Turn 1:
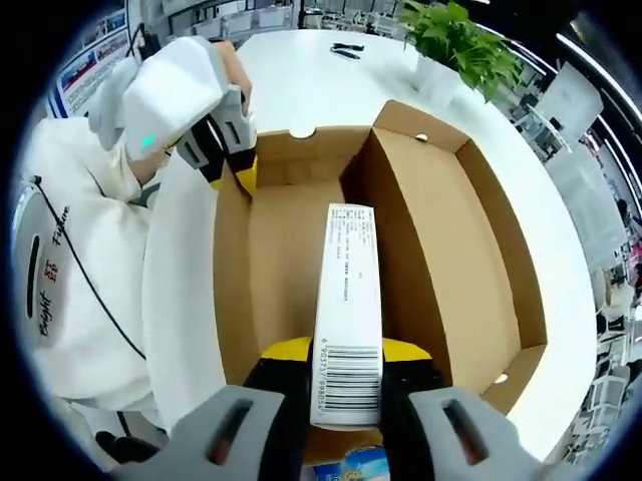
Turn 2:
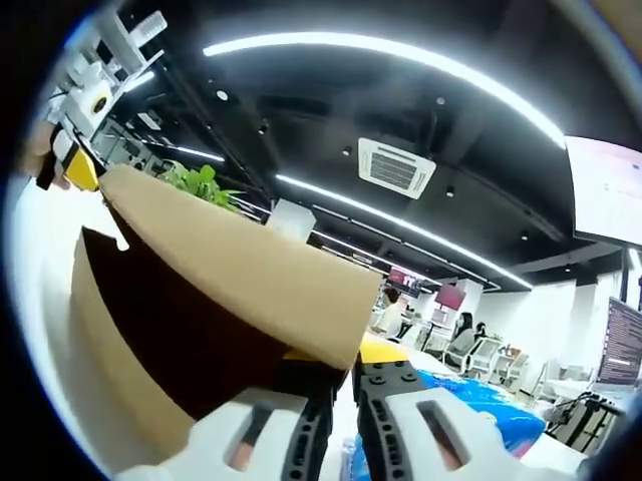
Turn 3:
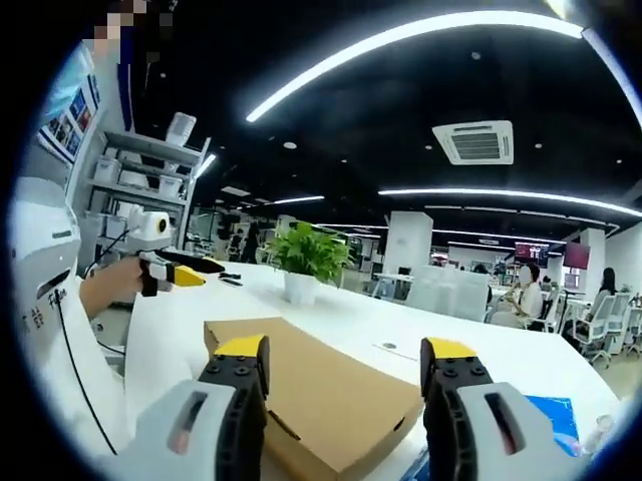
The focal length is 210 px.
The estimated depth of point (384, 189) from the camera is 4195 mm.
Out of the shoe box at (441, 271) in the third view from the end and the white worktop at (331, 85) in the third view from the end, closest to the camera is the shoe box.
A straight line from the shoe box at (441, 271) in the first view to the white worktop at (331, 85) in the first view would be 504 mm long.
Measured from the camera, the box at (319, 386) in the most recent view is 184 mm away.
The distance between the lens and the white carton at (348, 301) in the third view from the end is 86 mm.
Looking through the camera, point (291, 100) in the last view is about 2069 mm away.
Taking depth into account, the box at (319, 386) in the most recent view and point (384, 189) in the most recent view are 4317 mm apart.
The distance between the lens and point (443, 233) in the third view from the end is 173 mm.
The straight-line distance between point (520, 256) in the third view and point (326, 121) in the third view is 3413 mm.
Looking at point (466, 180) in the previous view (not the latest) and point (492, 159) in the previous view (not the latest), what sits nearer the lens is point (492, 159) in the previous view (not the latest).
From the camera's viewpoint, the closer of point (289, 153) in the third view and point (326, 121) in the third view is point (326, 121) in the third view.
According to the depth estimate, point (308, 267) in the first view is 229 mm from the camera.
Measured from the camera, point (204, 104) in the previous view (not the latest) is 2451 mm away.
